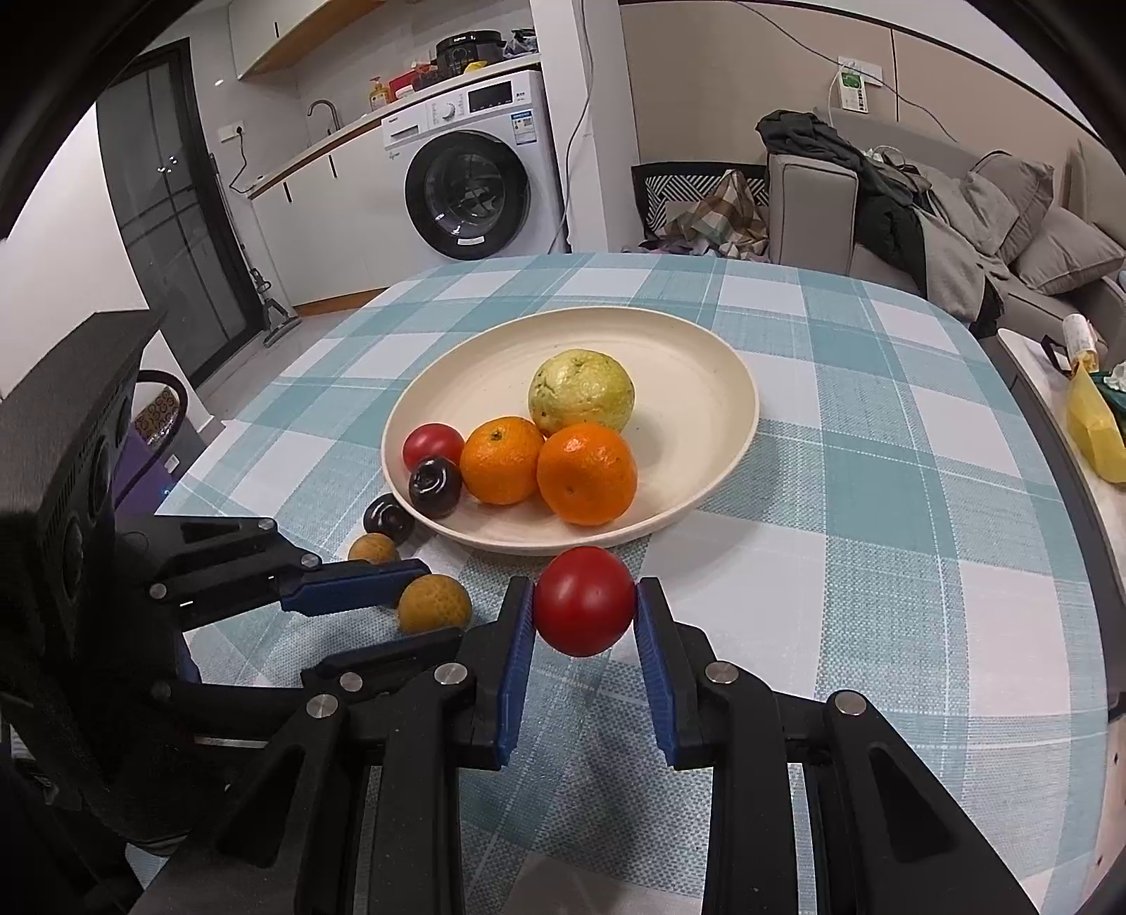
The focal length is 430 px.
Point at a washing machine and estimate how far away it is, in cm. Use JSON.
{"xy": [471, 153], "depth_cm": 139.6}
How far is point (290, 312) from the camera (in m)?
2.332
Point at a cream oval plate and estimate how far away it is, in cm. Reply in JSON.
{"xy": [694, 421], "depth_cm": 22.8}
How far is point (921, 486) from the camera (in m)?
0.179
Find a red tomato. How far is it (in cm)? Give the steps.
Position in the image: (584, 595)
Edge pixels: (551, 645), (616, 558)
Size in pixels = √((616 − 551)² + (645 − 558)²) = 109 px
Physical size ≈ 3.0 cm
Distance = focal length × physical size ÷ size in pixels = 430 × 3.0 ÷ 109 = 11.8 cm
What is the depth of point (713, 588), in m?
0.164
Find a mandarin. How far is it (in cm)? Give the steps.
Position in the image: (588, 471)
Edge pixels: (586, 423), (586, 525)
Size in pixels = 525 − 423 = 102 px
Physical size ≈ 4.1 cm
Distance = focal length × physical size ÷ size in pixels = 430 × 4.1 ÷ 102 = 17.3 cm
